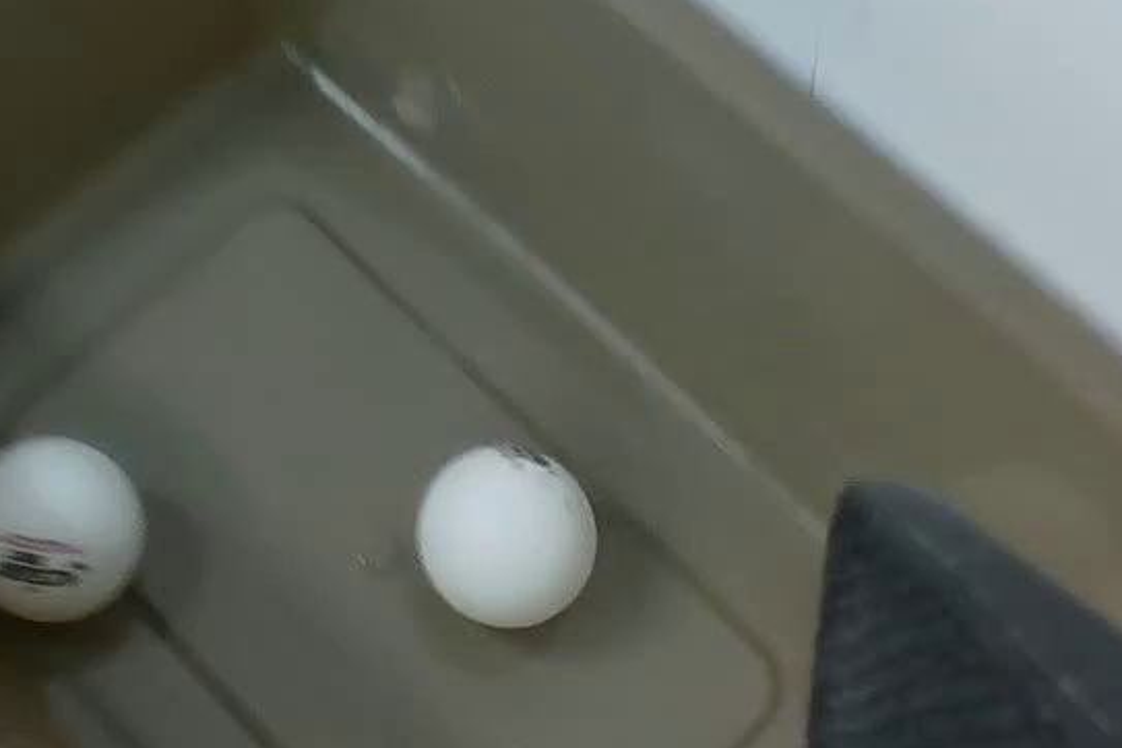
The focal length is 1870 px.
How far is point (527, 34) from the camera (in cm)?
43.6
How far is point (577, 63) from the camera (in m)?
0.429
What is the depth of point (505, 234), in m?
0.482
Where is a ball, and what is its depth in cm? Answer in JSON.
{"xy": [50, 503], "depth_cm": 40.4}
